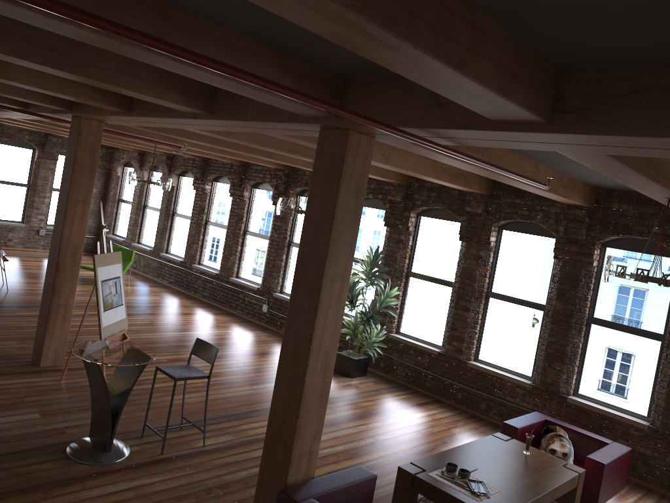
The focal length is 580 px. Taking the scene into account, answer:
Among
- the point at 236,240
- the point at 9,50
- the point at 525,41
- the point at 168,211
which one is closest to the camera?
the point at 525,41

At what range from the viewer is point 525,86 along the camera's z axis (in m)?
2.62

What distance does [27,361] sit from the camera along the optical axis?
7.17 metres

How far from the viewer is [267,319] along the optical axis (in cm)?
1150

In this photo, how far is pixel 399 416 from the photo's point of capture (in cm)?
760

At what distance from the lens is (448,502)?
173 inches

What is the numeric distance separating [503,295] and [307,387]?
5.07 meters

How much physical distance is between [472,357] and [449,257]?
5.12 ft

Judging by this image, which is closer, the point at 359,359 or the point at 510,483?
the point at 510,483

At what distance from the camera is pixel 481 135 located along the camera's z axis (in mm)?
3306

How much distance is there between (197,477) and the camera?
200 inches

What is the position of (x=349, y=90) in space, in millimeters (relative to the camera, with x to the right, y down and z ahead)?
(93, -885, 3834)

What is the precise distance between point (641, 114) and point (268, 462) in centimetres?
327

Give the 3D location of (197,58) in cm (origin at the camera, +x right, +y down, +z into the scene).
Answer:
(-57, -68, 238)

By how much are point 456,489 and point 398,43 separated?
12.2 feet

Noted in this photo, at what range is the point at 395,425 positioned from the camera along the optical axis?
7.26m

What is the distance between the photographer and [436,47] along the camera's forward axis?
2.11m

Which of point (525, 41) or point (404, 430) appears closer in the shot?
point (525, 41)

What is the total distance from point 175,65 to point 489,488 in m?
3.93

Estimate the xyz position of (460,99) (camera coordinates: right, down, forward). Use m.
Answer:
(0.58, -0.58, 2.67)

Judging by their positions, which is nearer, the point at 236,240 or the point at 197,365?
the point at 197,365

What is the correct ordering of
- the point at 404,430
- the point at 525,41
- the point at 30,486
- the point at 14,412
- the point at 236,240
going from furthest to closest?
the point at 236,240 > the point at 404,430 > the point at 14,412 > the point at 30,486 > the point at 525,41

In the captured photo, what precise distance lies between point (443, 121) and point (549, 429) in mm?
4461
